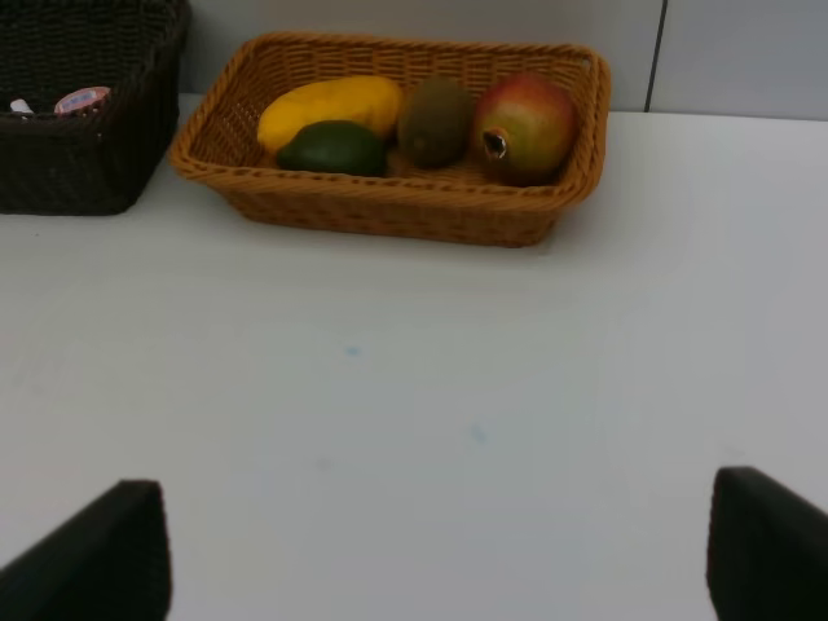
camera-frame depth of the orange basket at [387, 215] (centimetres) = 54.7
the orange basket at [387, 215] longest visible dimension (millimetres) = 298
